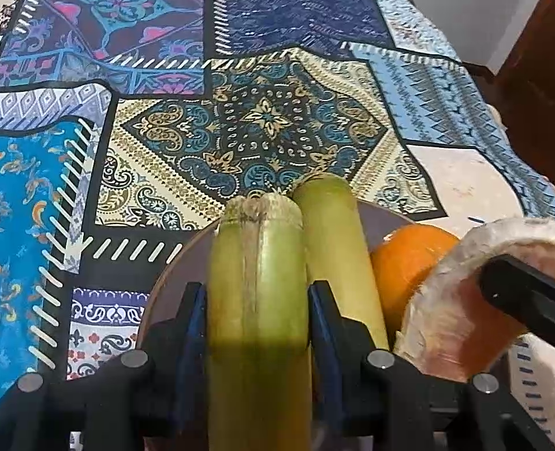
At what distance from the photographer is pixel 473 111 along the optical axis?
13.75 inches

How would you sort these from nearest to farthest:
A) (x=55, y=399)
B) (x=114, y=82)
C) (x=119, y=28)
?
(x=55, y=399), (x=114, y=82), (x=119, y=28)

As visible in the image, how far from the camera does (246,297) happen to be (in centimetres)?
9.9

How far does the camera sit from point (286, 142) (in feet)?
0.81

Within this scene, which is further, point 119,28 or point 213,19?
point 213,19

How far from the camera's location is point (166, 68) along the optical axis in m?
0.27

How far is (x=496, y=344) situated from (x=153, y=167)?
0.21 metres

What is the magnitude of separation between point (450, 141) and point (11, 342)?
36.6 cm

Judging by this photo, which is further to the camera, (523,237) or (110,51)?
(110,51)

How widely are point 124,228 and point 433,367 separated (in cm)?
16.8

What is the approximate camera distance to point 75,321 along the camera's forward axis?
0.14 m

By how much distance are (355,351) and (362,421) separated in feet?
0.07

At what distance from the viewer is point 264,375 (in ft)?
0.30

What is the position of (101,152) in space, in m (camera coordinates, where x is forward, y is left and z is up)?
(0.209, 0.115, 0.047)

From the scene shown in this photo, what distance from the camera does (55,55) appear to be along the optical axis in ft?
0.73

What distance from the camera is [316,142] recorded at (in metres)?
0.25

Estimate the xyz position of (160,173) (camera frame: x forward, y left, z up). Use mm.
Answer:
(215, 74, 33)

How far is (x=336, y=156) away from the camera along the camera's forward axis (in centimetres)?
25.0

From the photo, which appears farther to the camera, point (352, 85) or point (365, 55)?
point (365, 55)

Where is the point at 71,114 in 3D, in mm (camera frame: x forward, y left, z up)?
(204, 140, 74)

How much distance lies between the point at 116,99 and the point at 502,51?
2206 mm

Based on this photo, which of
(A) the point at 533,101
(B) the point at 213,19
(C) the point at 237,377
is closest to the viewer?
(C) the point at 237,377

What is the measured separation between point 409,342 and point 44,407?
0.12 meters
